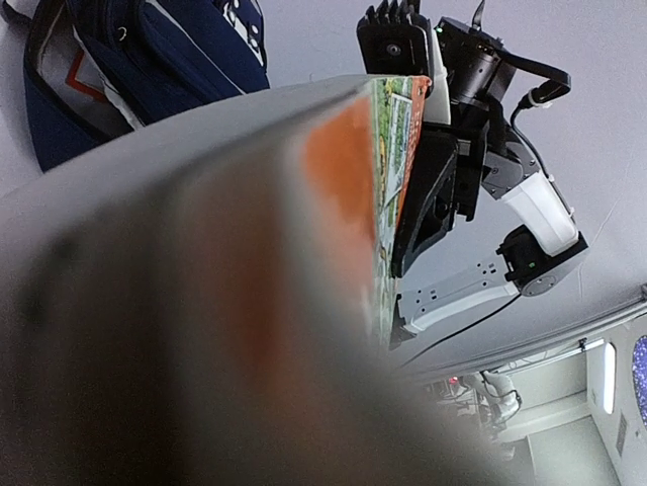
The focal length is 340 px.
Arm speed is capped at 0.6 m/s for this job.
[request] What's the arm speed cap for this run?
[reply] The arm speed is capped at 0.6 m/s.
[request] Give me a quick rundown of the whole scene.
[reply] A black and white robot arm with a black gripper is next to a colorful item with orange and green print. A navy blue bag lies at the top left, and a large blurry object close to the camera blocks much of the lower left. The view is tilted, with part of a room visible at the lower right.
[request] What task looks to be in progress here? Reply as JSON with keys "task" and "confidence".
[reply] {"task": "handling a flat printed item with a robot arm", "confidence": "medium"}
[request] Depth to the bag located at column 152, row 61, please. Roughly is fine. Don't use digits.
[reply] Twenty-three centimetres.
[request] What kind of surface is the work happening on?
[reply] It's a plain, light grey surface, like a tabletop.
